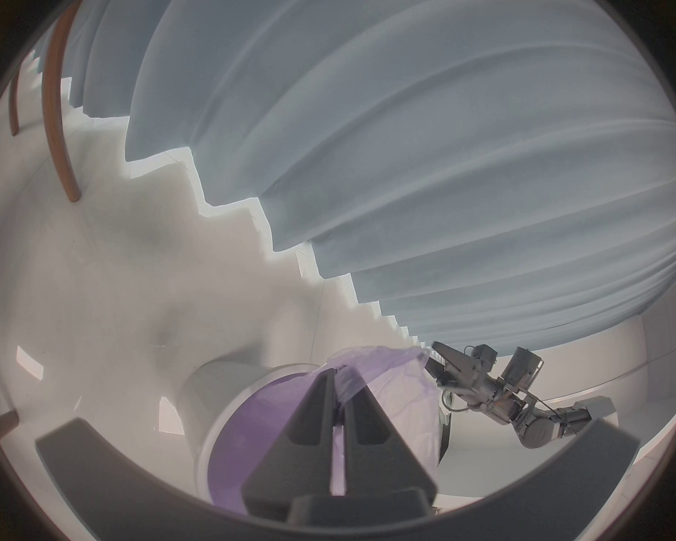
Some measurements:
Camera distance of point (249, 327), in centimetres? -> It's about 37.8 cm away.
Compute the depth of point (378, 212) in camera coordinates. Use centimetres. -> That's 40.4 cm.
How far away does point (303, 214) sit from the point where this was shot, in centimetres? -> The depth is 37.7 cm.
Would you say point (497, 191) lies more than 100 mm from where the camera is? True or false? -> true
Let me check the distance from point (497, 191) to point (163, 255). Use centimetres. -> The distance is about 62.7 cm.
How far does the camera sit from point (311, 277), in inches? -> I'd say 22.2 in.
